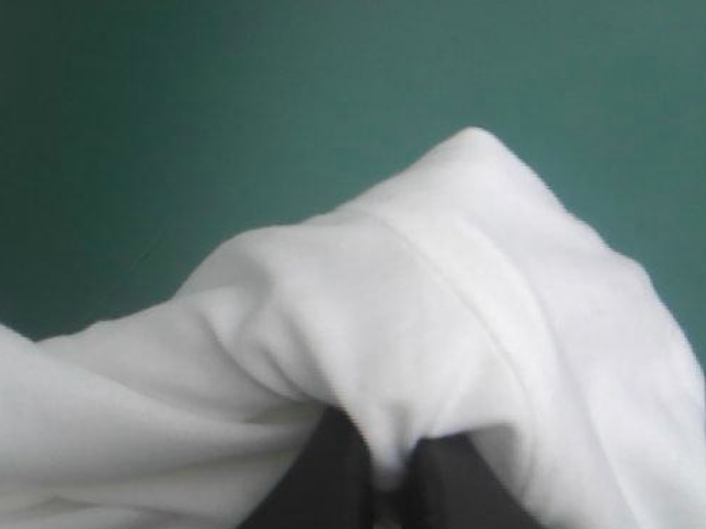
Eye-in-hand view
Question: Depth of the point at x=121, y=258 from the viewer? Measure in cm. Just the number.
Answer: 27.4

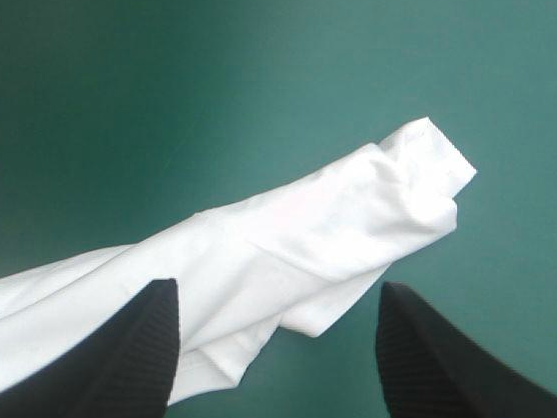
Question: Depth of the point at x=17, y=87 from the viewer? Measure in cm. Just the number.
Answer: 33.6

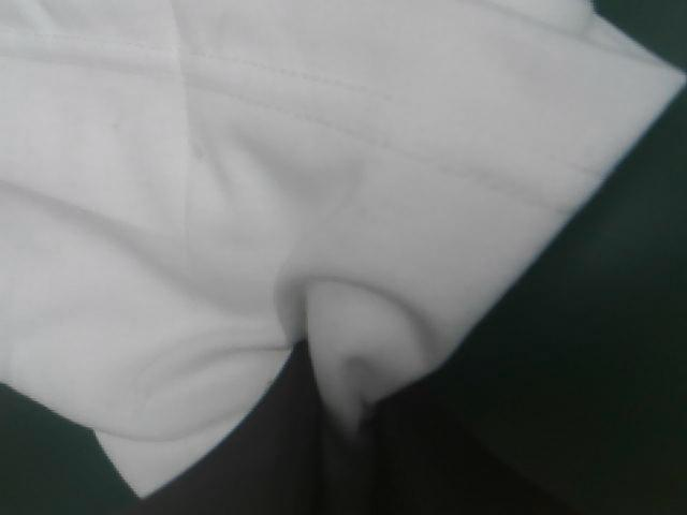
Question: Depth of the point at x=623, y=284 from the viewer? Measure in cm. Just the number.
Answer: 9.8

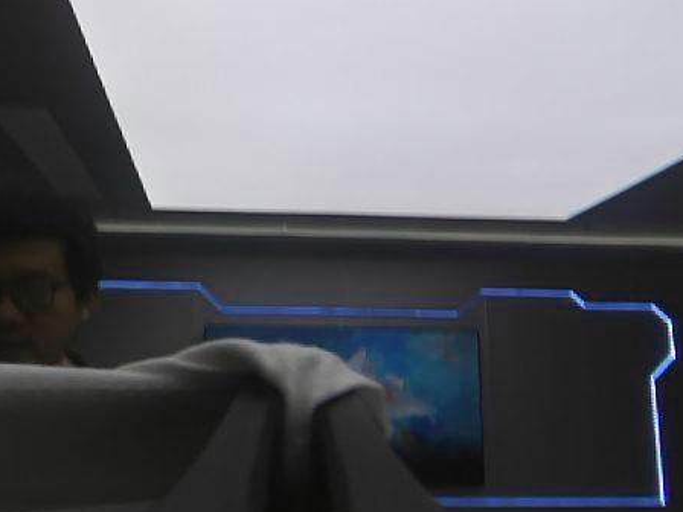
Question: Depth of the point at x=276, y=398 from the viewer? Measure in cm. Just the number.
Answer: 10.8

